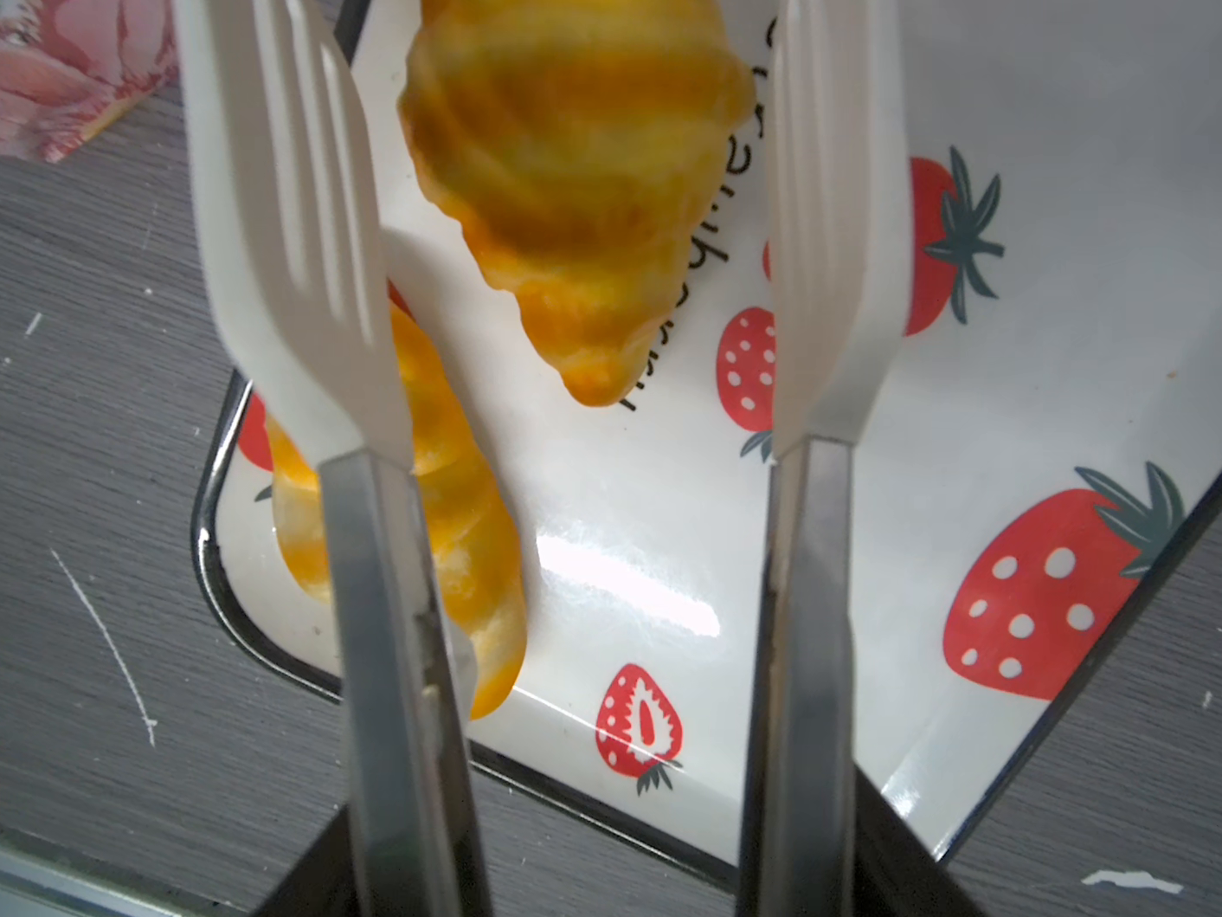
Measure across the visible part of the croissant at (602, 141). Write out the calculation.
Actual size ~ 7.4 cm
Edges: (398, 108), (725, 161)
Size in pixels = sqrt((725 - 398)**2 + (161 - 108)**2) = 331 px
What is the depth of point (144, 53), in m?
0.151
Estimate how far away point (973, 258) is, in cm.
16.4
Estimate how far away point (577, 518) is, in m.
0.187
